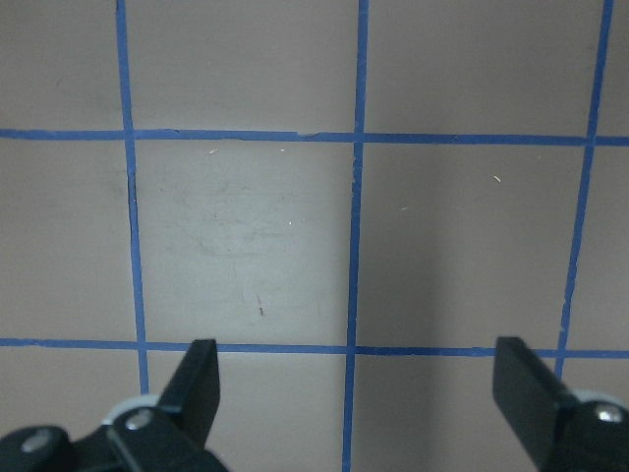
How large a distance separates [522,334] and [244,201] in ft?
1.139

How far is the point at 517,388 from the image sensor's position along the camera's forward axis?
127mm

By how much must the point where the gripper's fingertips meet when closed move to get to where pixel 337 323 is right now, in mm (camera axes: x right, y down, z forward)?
(6, 62, 363)

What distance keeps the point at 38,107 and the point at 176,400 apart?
480 millimetres

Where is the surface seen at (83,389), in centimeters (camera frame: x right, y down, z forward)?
(-28.3, 18.4, 54.2)

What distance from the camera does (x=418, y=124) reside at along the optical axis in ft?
1.557

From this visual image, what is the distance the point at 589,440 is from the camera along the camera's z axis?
9.1 cm

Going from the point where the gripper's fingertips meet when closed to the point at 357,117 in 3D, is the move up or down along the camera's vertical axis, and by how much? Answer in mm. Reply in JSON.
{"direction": "up", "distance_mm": 159}

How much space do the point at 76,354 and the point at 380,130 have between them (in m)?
0.430

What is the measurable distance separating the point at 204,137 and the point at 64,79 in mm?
153

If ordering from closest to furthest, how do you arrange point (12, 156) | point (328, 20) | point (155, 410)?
point (155, 410) < point (328, 20) < point (12, 156)

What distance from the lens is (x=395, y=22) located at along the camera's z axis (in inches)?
17.86

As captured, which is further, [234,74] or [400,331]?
[400,331]

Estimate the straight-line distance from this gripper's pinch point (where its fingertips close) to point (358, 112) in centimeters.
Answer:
35.5

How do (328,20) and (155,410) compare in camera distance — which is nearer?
(155,410)

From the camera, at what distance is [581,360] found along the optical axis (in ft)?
1.739

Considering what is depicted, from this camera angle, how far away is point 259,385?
539 millimetres

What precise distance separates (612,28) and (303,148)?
32.9 cm

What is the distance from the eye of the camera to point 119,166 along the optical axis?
48.7cm

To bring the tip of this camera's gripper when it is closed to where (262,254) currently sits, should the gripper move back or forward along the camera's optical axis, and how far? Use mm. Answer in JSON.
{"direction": "forward", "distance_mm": 347}

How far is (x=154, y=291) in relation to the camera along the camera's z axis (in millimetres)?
516

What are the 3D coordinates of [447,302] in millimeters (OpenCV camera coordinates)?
(140, 76, 516)

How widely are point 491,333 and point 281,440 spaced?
27.9cm

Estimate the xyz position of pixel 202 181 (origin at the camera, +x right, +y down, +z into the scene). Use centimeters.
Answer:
(-12.7, -5.6, 49.0)

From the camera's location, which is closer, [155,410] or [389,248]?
[155,410]

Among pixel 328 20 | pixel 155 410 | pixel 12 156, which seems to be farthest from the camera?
pixel 12 156

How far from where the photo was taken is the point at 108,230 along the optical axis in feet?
1.646
